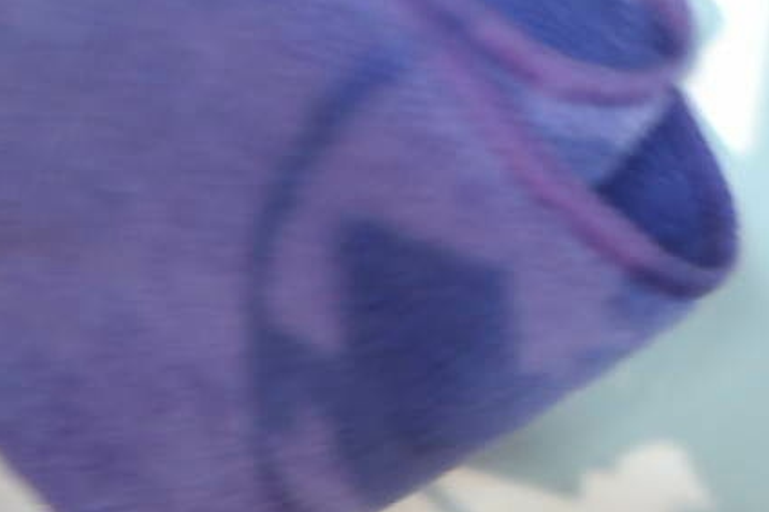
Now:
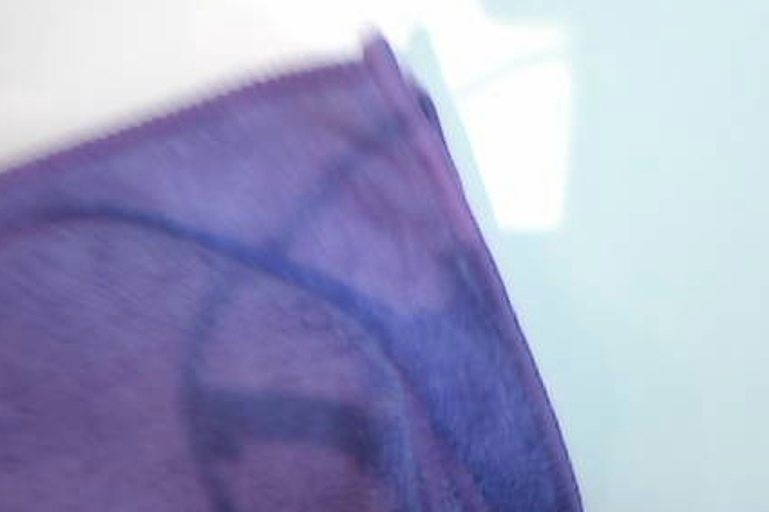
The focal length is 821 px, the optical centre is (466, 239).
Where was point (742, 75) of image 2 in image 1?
out of view
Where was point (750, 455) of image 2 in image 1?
out of view
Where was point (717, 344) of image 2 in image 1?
out of view
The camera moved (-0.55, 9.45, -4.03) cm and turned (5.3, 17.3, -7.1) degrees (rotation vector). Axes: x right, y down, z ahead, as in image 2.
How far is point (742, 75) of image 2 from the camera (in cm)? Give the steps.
Same point in image 1: out of view, so can't triangulate
Depth ≈ 17.4 cm
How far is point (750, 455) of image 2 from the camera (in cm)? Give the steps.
Same point in image 1: out of view, so can't triangulate
Depth ≈ 19.2 cm
